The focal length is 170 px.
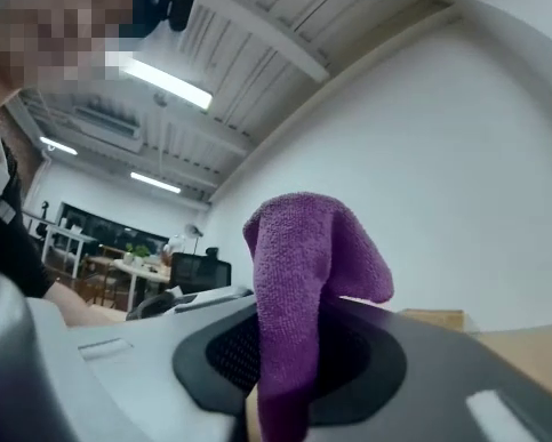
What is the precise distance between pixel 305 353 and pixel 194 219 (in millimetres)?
4438

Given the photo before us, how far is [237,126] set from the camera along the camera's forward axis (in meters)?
2.337

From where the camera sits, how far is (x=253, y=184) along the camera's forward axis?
7.247 ft

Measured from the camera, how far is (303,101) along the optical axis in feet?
4.787

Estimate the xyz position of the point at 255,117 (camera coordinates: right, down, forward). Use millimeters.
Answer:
(-304, -1408, 2122)

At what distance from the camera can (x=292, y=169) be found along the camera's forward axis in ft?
5.041

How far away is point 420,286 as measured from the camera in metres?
0.529

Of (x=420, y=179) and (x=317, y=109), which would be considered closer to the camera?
(x=420, y=179)

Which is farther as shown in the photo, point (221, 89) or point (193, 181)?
point (193, 181)

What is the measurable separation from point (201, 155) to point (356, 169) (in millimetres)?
3137

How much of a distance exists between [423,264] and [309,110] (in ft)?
5.311

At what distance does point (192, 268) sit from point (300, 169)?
3.787 feet

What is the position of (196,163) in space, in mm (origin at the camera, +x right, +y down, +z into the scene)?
(-1756, -1214, 3503)

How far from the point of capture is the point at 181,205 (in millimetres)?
3912

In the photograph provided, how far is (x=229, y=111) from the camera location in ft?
6.814

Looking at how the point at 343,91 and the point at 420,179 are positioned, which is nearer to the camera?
the point at 420,179

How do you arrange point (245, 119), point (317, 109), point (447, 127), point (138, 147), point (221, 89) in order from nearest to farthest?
point (447, 127) < point (317, 109) < point (221, 89) < point (245, 119) < point (138, 147)

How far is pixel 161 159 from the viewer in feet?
10.154

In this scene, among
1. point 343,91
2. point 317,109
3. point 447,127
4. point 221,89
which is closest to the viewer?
point 447,127

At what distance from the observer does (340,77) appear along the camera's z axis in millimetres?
1095

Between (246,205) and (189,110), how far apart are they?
1.604m

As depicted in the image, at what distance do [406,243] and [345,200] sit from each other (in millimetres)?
439

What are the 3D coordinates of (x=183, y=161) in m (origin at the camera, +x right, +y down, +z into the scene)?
(-2.007, -1.242, 3.397)
